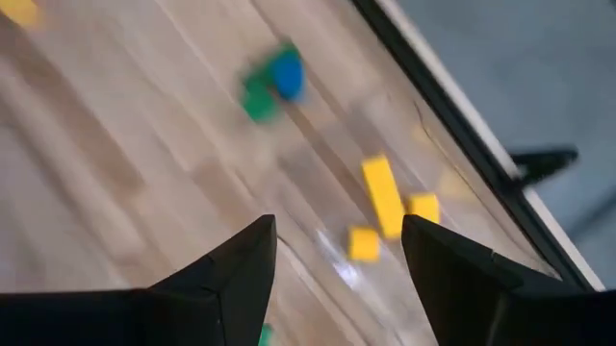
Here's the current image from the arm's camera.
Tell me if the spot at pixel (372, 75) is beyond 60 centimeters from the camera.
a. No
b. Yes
a. No
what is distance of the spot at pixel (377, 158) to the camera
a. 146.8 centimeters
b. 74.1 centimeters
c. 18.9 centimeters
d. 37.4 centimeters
d. 37.4 centimeters
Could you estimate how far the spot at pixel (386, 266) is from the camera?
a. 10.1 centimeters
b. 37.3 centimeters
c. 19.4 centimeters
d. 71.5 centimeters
b. 37.3 centimeters
